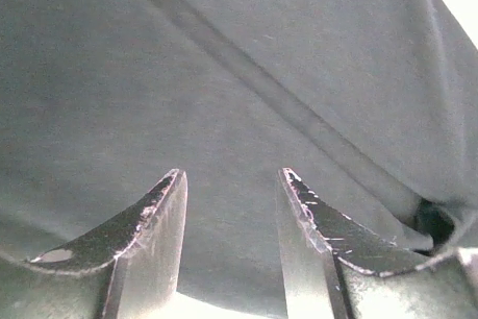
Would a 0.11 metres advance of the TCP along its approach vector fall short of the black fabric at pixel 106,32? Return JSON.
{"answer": false}
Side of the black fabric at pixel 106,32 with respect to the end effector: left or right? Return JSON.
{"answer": "left"}
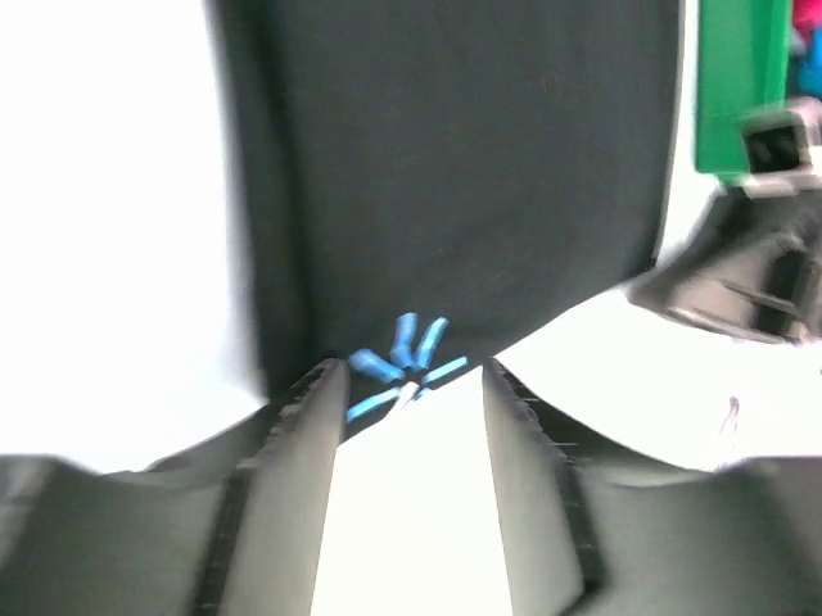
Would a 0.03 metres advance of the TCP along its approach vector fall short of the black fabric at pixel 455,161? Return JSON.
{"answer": true}
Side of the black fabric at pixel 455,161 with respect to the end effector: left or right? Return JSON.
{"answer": "right"}
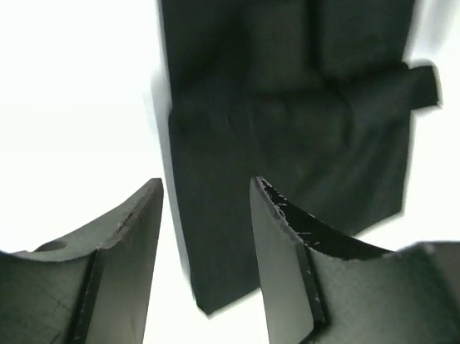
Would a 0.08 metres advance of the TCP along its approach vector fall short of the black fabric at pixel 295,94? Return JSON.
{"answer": true}
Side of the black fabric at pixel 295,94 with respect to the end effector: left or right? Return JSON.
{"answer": "right"}
